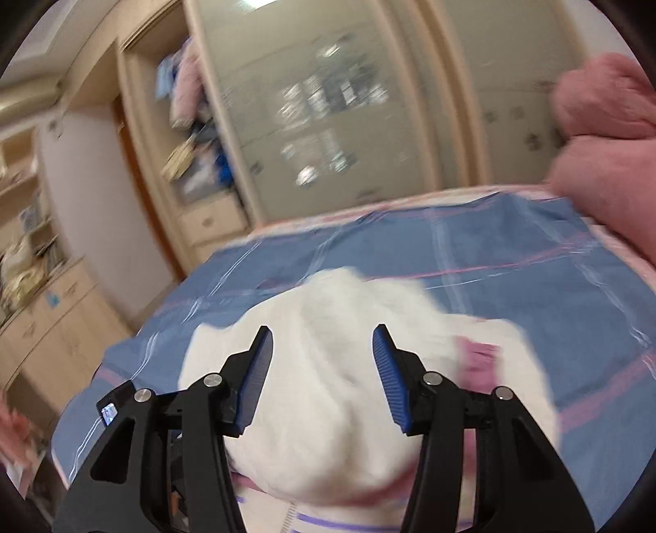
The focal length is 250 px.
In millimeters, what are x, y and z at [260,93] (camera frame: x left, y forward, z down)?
(262, 838, -720)

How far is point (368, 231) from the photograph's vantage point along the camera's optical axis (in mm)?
698

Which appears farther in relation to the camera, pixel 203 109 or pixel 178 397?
pixel 203 109

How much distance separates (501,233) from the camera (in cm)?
51.3

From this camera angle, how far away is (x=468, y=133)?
0.787 meters

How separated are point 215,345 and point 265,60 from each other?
3.446 ft

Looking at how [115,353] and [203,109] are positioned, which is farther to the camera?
[203,109]

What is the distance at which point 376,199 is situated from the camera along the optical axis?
1.000 m

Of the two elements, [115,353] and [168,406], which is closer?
[168,406]

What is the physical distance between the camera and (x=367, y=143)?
2.911 feet

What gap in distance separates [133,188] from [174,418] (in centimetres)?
256.1

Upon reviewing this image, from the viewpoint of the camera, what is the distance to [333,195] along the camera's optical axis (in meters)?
1.025

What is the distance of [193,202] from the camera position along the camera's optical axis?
1273mm

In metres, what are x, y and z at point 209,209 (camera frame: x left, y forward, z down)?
(0.617, 1.238, -0.314)

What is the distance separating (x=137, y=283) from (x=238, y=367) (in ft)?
7.763

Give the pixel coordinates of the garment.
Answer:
(349, 389)

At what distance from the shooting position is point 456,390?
66 mm

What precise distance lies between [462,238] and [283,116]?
0.806 meters
